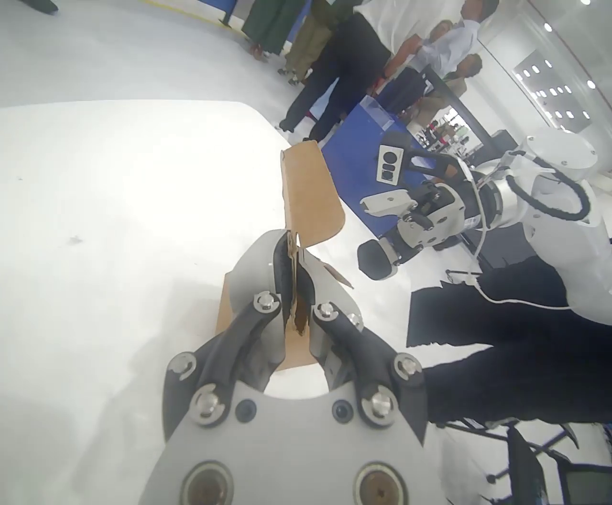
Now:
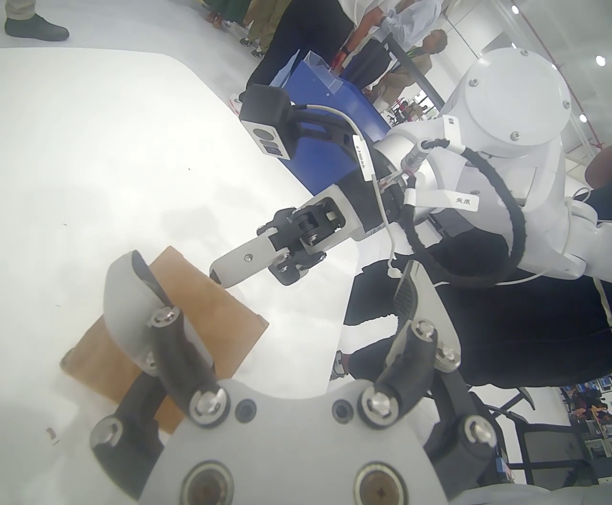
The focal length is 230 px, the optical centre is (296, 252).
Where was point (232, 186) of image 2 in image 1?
hidden
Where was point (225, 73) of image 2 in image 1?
[265, 102]
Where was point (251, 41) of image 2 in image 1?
[288, 70]
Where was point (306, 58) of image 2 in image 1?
[363, 101]
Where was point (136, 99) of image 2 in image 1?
[226, 147]
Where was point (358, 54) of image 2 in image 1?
[393, 81]
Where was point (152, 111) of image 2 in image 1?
[238, 157]
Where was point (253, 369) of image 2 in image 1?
hidden
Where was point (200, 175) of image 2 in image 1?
[280, 214]
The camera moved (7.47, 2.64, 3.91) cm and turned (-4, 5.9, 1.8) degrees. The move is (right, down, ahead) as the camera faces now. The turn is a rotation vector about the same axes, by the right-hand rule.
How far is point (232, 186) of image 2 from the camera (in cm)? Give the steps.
Same point in image 1: hidden, so can't triangulate
Depth ≈ 37.7 cm
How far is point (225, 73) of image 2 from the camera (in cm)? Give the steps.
Same point in image 1: (265, 102)
Lens distortion: too large to triangulate
Depth ≈ 204.4 cm
